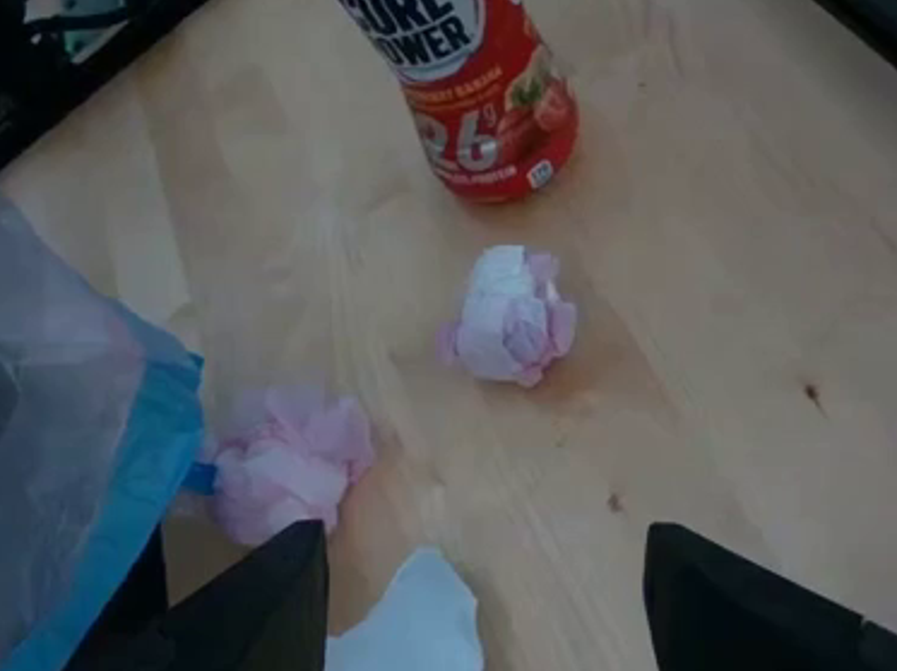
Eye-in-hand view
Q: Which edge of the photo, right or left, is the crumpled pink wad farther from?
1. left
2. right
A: 2. right
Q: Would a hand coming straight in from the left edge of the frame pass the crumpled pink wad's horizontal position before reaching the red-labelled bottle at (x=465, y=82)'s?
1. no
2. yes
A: 2. yes
